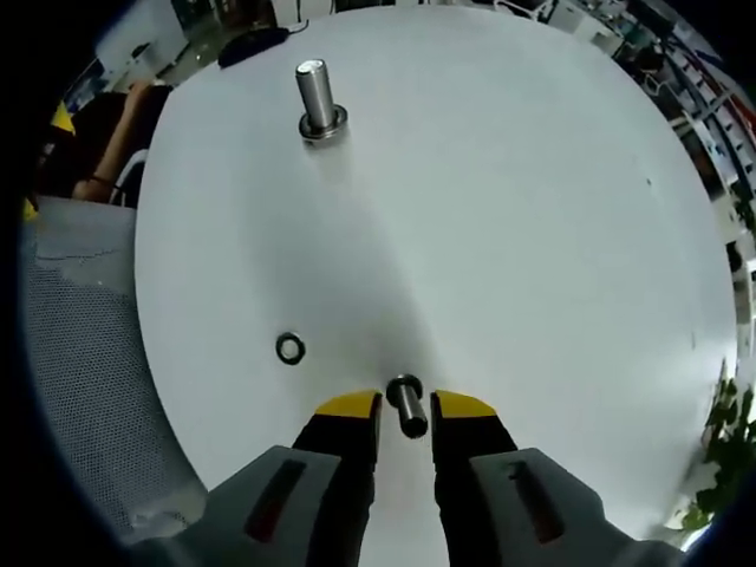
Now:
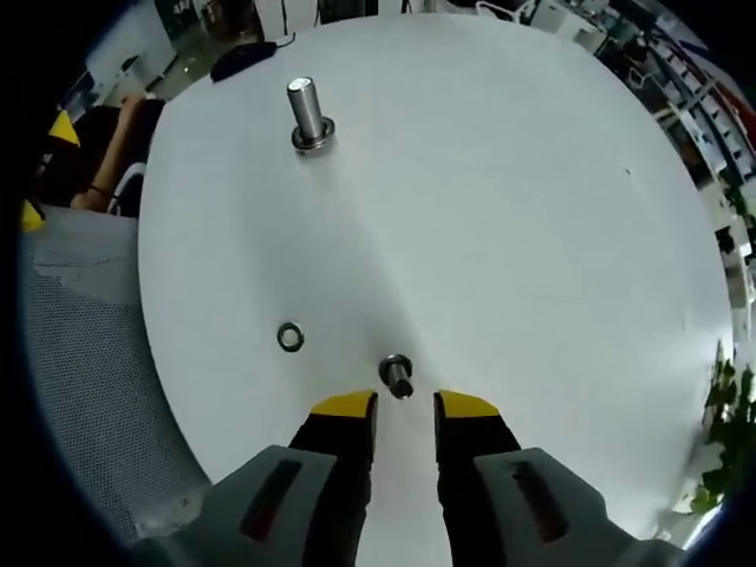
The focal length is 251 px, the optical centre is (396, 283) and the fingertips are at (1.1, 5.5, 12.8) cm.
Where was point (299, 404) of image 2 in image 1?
[298, 413]
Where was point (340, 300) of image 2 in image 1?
[346, 309]
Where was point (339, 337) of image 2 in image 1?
[343, 349]
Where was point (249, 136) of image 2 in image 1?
[255, 124]
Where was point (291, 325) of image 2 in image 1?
[291, 336]
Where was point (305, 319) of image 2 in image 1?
[306, 328]
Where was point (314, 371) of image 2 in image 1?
[315, 383]
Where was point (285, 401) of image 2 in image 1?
[283, 412]
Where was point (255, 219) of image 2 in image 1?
[256, 213]
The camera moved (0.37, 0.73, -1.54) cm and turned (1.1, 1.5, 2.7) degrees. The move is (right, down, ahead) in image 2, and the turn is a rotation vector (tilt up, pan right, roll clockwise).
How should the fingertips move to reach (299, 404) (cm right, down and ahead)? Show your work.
Match in image 1: (298, 413)
Lens distortion: too large to triangulate
Estimated depth ≈ 13.7 cm
Right of the camera ≈ -6.2 cm
Down from the camera ≈ 7.7 cm
From the fingertips = (right, down, depth) - fingertips = (-6.2, 7.7, 13.7) - (1.1, 5.5, 12.8) = (-7.3, 2.2, 0.9) cm
Between the fingers? no
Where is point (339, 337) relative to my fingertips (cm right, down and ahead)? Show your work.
Match in image 1: (343, 349)
Lens distortion: small
Without the rotation = (343, 349) rotated by (-1.1, -1.5, -2.7) degrees = (339, 357)
Parallax in y = 357 - 337 = 20 px
Pixels from centre = 357 - 283 = 74 px
Depth = (focal length · move down - pixels from centre · move ahead) / parallax = (251 · 0.73 - 74 · (-1.54)) / 20 = (183.23 - (-113.96)) / 20 = 297.19 / 20 = 14.9 cm
Right of the camera ≈ -3.5 cm
Down from the camera ≈ 3.3 cm
From the fingertips = (right, down, depth) - fingertips = (-3.5, 3.3, 14.9) - (1.1, 5.5, 12.8) = (-4.6, -2.2, 2.1) cm
Between the fingers? no
